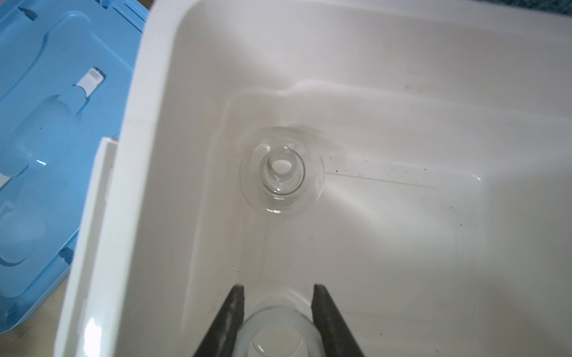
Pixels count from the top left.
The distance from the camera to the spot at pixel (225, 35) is 0.104 m.
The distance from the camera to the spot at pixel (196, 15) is 0.089 m.
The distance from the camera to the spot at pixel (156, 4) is 0.085 m.
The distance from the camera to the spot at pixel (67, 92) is 0.241 m.
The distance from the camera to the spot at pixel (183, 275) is 0.116 m.
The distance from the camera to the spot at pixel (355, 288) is 0.246 m.
